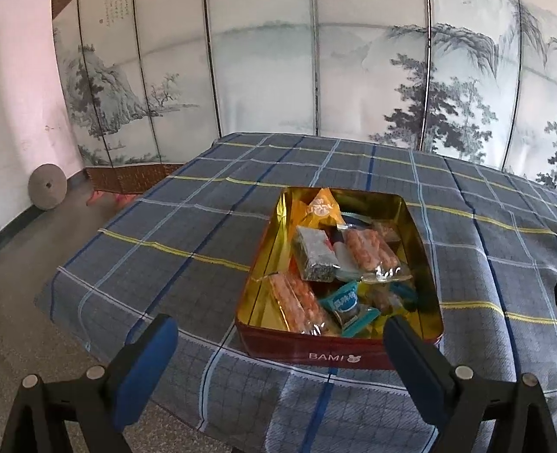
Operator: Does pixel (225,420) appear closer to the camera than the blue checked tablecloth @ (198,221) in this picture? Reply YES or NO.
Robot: YES
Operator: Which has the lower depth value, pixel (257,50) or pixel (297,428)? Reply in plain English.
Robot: Pixel (297,428) is nearer.
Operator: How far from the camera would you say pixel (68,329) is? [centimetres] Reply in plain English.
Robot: Roughly 27.7 centimeters.
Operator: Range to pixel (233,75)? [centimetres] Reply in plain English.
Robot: Maybe 112.4 centimeters.
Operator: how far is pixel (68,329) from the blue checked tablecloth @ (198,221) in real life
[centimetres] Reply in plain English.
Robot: 27.3 centimeters
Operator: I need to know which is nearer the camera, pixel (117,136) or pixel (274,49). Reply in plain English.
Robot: Pixel (274,49), it seems.
